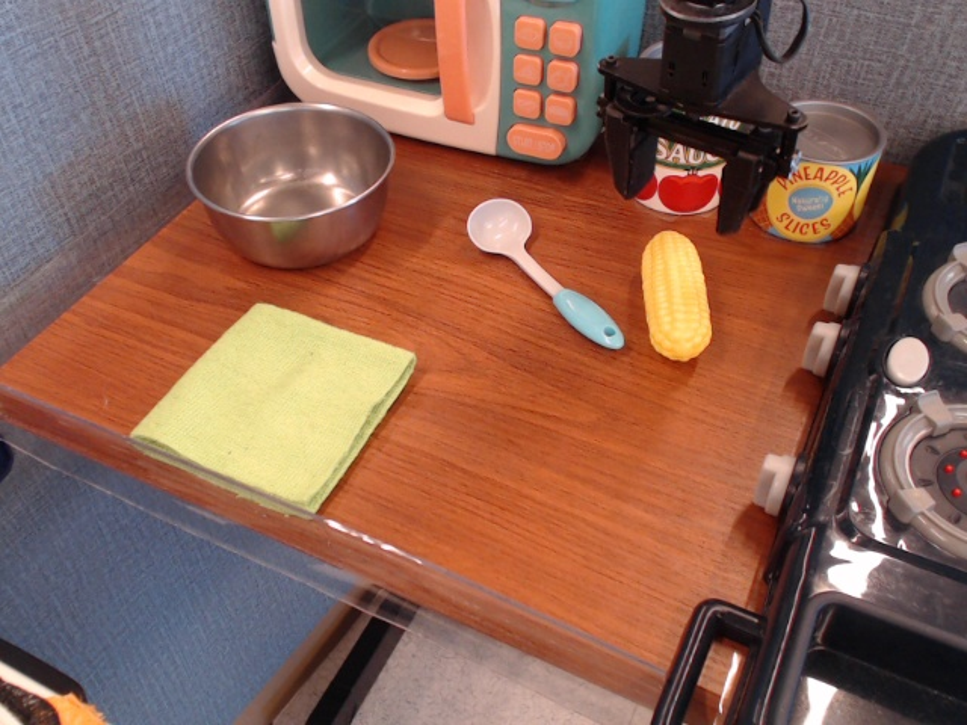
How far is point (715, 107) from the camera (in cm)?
40.9
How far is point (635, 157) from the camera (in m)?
0.46
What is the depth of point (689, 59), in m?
0.40
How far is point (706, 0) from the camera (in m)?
0.38
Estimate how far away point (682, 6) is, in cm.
38.2
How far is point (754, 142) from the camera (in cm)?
41.1
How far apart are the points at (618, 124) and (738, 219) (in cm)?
7.3
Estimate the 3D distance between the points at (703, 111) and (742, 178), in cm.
3.6
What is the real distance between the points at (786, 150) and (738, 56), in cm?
4.6
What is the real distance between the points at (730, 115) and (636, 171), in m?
0.07
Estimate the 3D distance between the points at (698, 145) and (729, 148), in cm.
1.6
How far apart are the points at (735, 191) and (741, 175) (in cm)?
1.0
